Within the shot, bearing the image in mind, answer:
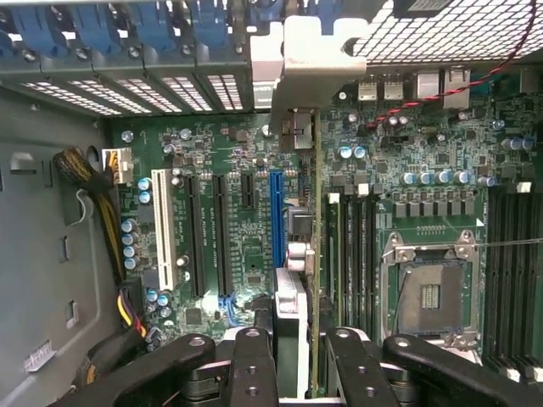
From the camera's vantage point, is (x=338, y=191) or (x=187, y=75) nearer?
(x=187, y=75)

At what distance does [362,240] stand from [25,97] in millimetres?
223

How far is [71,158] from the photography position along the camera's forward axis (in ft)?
0.569

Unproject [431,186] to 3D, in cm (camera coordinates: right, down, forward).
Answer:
(12.0, -1.5, 24.8)

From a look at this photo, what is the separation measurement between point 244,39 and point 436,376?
0.429 feet

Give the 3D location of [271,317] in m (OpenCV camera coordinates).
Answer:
(0.000, 0.043, 0.131)

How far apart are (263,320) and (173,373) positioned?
46 mm

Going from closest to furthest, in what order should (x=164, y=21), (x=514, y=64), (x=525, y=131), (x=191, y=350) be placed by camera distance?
(x=191, y=350) < (x=164, y=21) < (x=514, y=64) < (x=525, y=131)

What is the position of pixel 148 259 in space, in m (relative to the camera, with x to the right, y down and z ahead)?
(-0.091, 0.039, 0.248)

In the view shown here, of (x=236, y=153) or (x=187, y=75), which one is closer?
(x=187, y=75)

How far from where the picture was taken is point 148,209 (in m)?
0.240

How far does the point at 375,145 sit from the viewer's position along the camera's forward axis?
245mm

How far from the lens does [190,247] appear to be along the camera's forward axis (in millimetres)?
246

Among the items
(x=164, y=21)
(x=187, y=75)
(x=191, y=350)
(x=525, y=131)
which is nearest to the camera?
(x=191, y=350)

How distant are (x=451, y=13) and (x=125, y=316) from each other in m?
0.242

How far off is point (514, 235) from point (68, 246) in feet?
1.017

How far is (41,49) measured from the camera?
0.400 feet

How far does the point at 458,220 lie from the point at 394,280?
0.218 ft

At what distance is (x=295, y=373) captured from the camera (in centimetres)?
12.5

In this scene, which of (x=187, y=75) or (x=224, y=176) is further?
(x=224, y=176)

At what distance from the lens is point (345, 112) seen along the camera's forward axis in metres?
0.241

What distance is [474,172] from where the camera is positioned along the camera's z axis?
9.78 inches

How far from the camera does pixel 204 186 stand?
0.244 m
